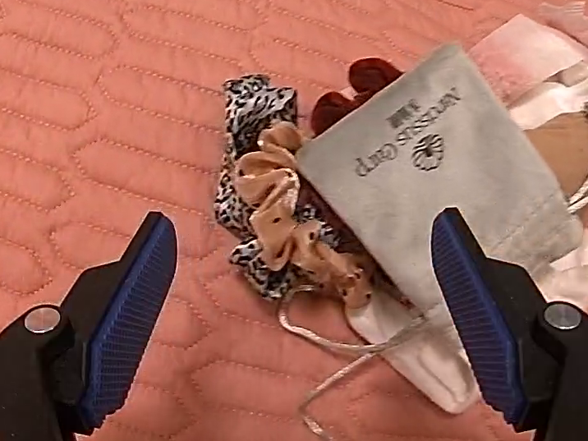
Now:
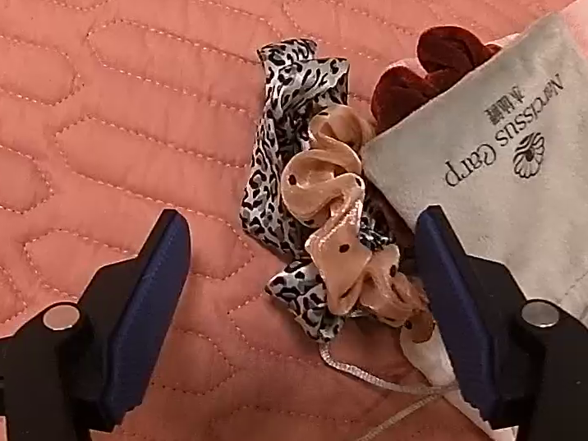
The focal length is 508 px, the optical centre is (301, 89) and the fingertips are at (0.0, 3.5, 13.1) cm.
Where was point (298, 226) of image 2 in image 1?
[248, 209]
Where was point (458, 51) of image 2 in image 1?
[377, 76]
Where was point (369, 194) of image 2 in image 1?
[301, 184]
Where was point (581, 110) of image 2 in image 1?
[478, 116]
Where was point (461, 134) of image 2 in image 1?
[369, 137]
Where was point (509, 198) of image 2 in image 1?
[411, 185]
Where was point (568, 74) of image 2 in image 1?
[464, 88]
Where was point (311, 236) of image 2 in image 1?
[254, 213]
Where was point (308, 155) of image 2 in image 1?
[253, 156]
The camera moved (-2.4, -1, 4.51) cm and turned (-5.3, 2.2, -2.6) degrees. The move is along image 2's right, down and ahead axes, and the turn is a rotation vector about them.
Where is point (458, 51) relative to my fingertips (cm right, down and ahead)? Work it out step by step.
In image 1: (377, 76)
Lens distortion: small
With the camera's turn undone = (377, 76) rotated by (5.3, -2.2, 2.6) degrees = (359, 32)
Shift in x = 359 − 458 = -99 px
Pixels from centre = 359 − 301 = 58 px
Depth = (focal length × move right − pixels from centre × move ahead) ÷ shift = (508 × (-2.4) − 58 × 4.51) ÷ (-99) = (-1219.2 − 261.58) ÷ (-99) = -1480.78 ÷ (-99) = 15.0 cm
Right of the camera ≈ 4.8 cm
Down from the camera ≈ -1.2 cm
Offset = (right, down, depth) − fingertips = (4.8, -1.2, 15.0) − (0.0, 3.5, 13.1) = (4.8, -4.7, 1.9) cm
Would the fingertips close on that exact spot? no
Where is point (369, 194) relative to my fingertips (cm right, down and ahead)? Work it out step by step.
In image 1: (301, 184)
Lens distortion: small
With the camera's turn undone = (301, 184) rotated by (5.3, -2.2, 2.6) degrees = (278, 136)
Shift in x = 278 − 369 = -91 px
Pixels from centre = 278 − 301 = -23 px
Depth = (focal length × move right − pixels from centre × move ahead) ÷ shift = (508 × (-2.4) − (-23) × 4.51) ÷ (-91) = (-1219.2 − (-103.73)) ÷ (-91) = -1115.47 ÷ (-91) = 12.3 cm
Right of the camera = (x − centre x) × depth ÷ focal length = (369 − 301) × 12.3 ÷ 508 = 1.6 cm
Down from the camera = (y − centre y) × depth ÷ focal length = (194 − 89) × 12.3 ÷ 508 = 2.5 cm
Offset = (right, down, depth) − fingertips = (1.6, 2.5, 12.3) − (0.0, 3.5, 13.1) = (1.6, -1.0, -0.8) cm
Would the fingertips close on that exact spot? maybe
